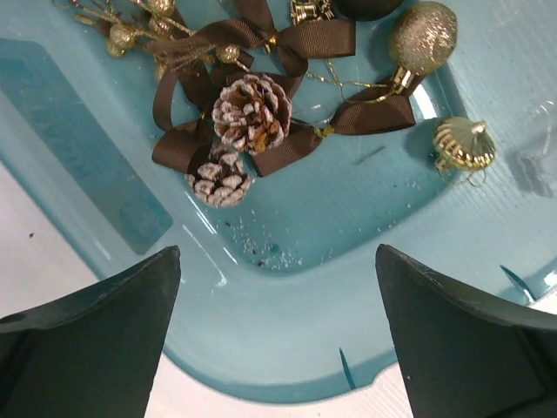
Prompt: check: width of the pinecone located at (x=252, y=112) < 6.8 centimetres? (yes/no)
Response: Yes

Prompt: Could you work out the distance between the pinecone located at (x=252, y=112) and the gold glitter ball located at (x=422, y=41)? Roughly is fine.
Response: 10 centimetres

